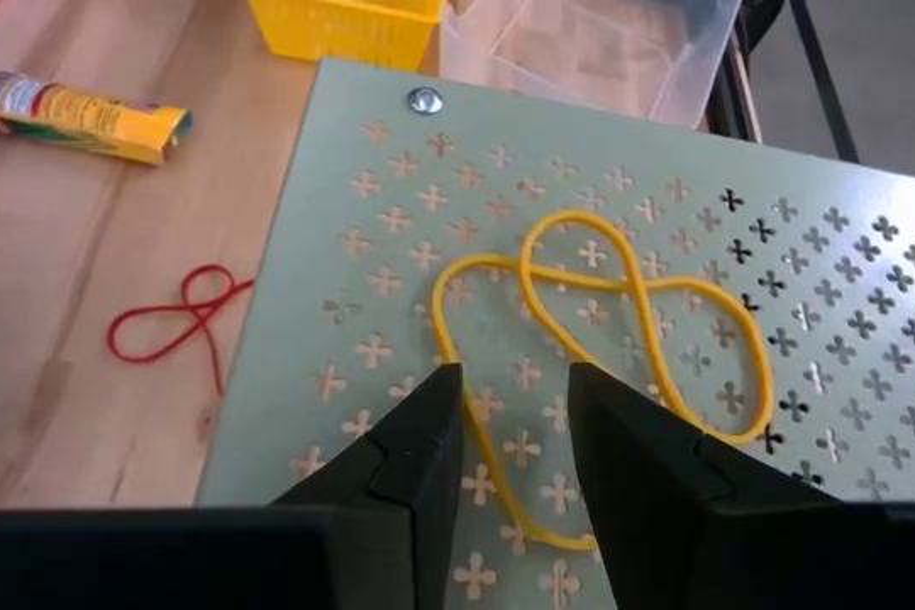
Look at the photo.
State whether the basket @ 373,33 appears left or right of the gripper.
left
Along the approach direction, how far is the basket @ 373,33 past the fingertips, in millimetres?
248
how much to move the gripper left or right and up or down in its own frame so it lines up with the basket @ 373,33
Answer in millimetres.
left 69 / up 88
